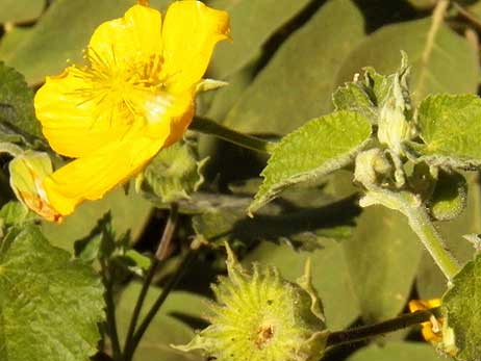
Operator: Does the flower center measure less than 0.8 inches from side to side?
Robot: yes
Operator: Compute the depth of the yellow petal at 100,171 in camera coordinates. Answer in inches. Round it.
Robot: The yellow petal at 100,171 appears at a camera distance of 8 inches.
